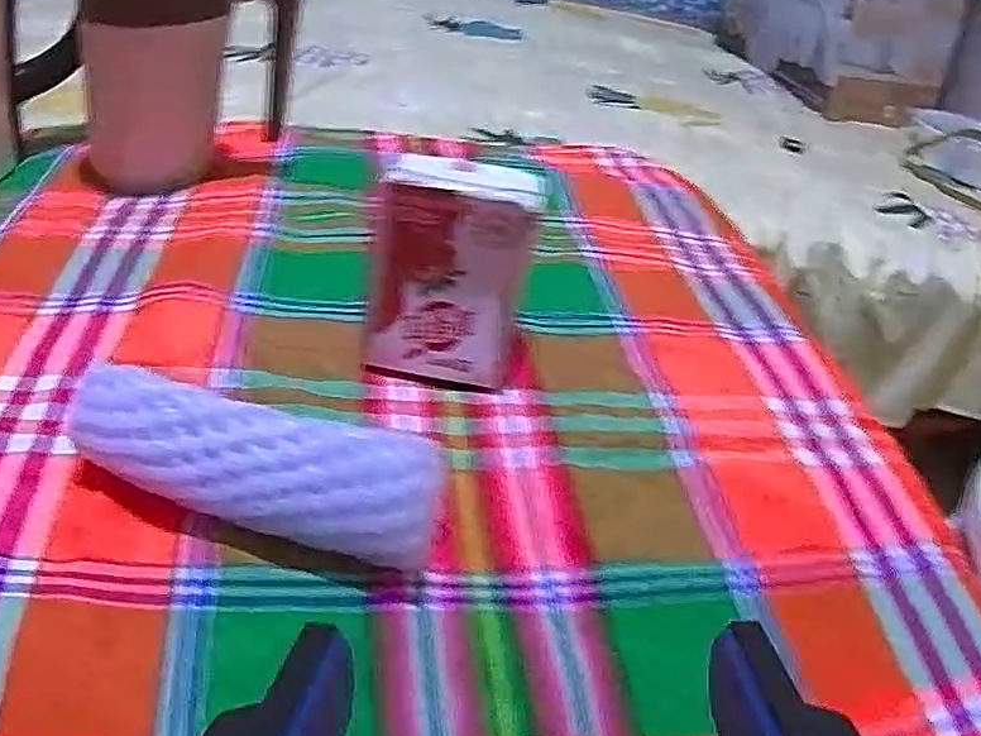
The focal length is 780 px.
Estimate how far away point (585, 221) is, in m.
0.41
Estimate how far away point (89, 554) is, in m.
0.19
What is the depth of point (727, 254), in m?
0.42
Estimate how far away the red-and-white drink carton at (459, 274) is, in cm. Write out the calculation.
Real size ~ 5.1 cm
Opposite edges: (373, 257), (521, 287)
Apparent size = sqrt((521 - 373)**2 + (287 - 257)**2) = 151 px
Distance from the camera = focal length * real size / apparent size = 780 * 5.1 / 151 = 26.3 cm
